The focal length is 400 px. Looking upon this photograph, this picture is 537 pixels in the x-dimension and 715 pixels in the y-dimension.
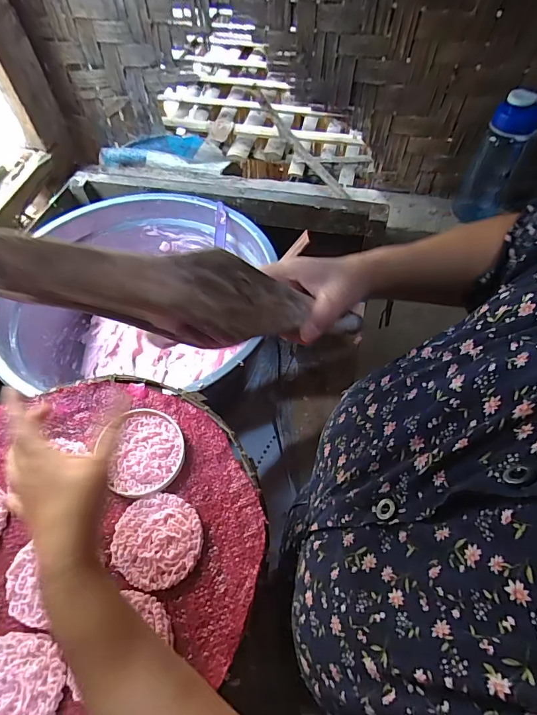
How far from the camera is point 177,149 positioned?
854 millimetres

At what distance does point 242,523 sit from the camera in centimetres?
35.7

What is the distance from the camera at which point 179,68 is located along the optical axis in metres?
0.748

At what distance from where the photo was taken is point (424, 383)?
0.281 meters

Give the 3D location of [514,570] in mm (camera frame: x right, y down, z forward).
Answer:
(109, 95, 173)

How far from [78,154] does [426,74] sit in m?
0.686

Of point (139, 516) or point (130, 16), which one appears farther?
point (130, 16)

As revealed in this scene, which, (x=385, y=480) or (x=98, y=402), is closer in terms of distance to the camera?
(x=385, y=480)

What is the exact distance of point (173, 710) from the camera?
20.3 cm

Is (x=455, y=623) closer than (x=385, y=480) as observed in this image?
Yes

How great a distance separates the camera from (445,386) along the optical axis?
26.1cm

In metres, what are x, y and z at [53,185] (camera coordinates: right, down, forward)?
(-0.438, -0.346, 0.839)

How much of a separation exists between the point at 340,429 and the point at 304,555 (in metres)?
0.103

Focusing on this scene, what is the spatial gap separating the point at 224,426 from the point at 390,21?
61.4 cm

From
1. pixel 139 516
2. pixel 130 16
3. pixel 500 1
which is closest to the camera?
pixel 139 516

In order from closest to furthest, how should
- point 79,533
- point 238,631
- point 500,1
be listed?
point 79,533 < point 238,631 < point 500,1

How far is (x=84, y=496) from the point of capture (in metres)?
0.256

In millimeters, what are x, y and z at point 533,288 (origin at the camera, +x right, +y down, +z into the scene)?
(162, -41, 250)

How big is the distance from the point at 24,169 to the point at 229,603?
2.815 feet

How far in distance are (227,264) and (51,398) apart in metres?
0.270

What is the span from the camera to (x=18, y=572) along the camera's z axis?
337 millimetres

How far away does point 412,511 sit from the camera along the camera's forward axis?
0.243 metres

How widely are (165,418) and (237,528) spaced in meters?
0.132
